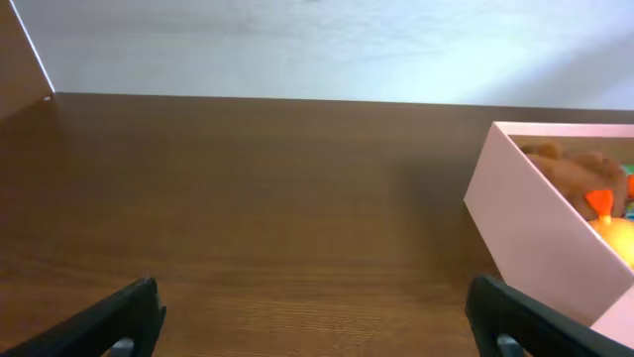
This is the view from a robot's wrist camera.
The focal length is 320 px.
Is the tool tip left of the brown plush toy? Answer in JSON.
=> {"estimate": true}
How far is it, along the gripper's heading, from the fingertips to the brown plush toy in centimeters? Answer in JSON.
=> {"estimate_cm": 18.5}
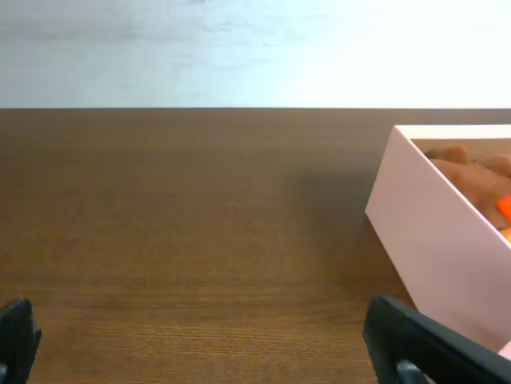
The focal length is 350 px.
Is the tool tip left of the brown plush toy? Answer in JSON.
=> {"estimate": true}
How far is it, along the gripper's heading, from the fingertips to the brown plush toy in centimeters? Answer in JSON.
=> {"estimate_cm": 18.5}
